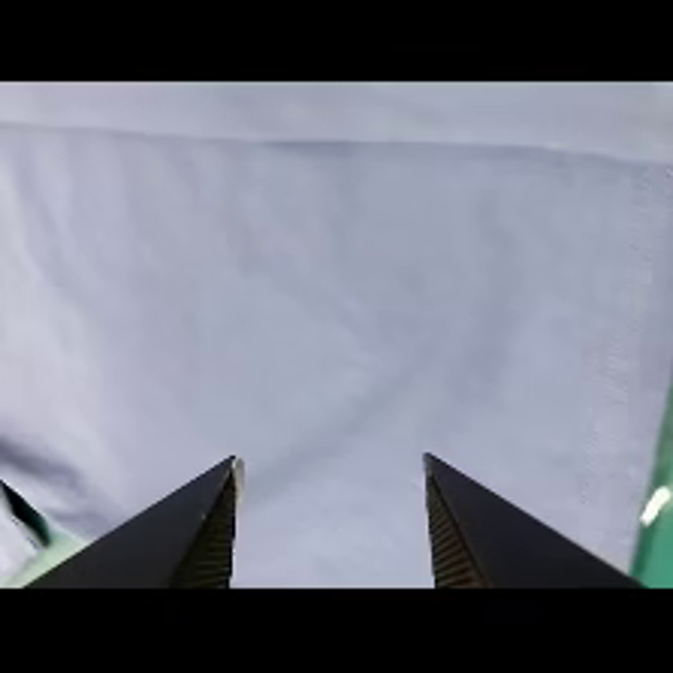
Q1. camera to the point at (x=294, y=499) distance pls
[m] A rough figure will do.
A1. 0.34 metres

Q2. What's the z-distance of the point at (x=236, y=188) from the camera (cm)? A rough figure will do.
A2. 31 centimetres

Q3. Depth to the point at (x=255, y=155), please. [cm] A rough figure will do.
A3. 30 centimetres

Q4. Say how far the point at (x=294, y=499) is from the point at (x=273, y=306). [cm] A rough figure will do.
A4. 10 centimetres

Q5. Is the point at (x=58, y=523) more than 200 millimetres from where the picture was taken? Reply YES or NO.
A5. YES

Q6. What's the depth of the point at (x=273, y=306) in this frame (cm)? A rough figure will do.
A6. 32 centimetres

